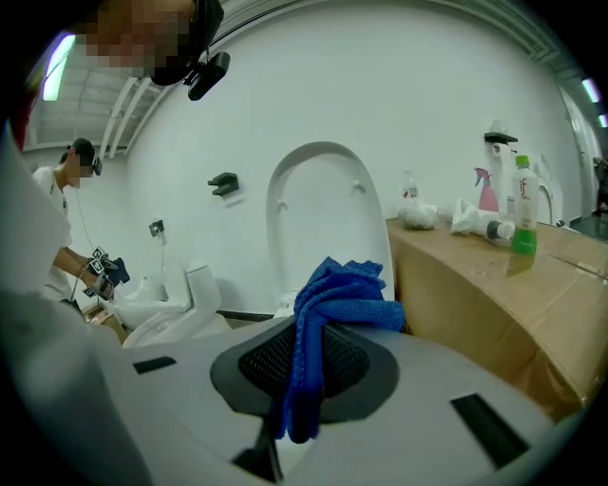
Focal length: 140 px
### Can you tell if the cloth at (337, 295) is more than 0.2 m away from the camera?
No

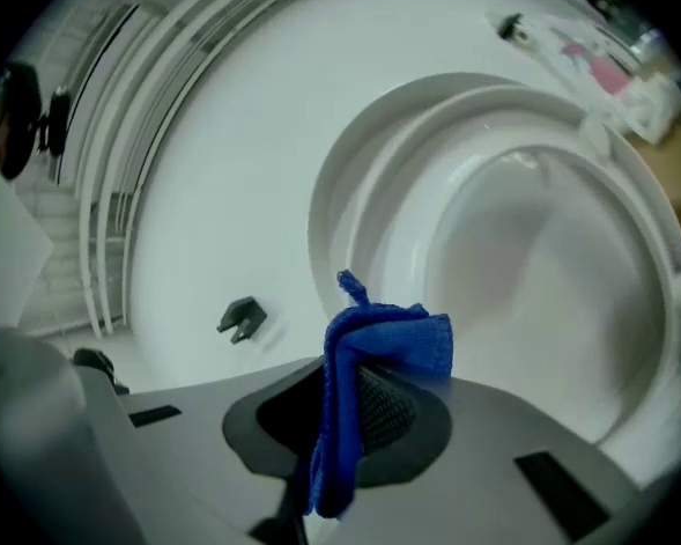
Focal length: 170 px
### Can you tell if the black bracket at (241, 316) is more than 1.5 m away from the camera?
No

